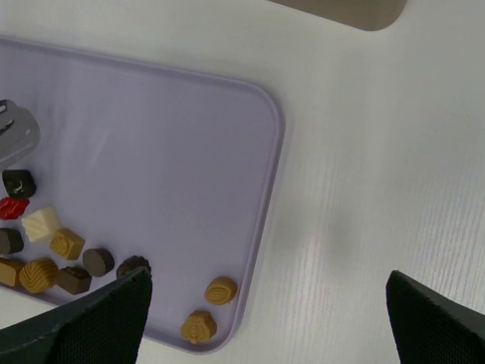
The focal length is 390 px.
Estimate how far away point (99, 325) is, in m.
0.106
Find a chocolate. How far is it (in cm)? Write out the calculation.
Location: (4, 241)
Endpoints: (4, 228), (4, 254)
Apparent span = 254 - 228 = 26 px
Physical span ≈ 2.3 cm
Distance from the camera = focal length · physical span / apparent span = 390 · 2.3 / 26 = 34.5 cm
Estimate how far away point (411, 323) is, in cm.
12.2
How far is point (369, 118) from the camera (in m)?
0.285
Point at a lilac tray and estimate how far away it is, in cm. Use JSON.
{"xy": [154, 162], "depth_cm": 32.3}
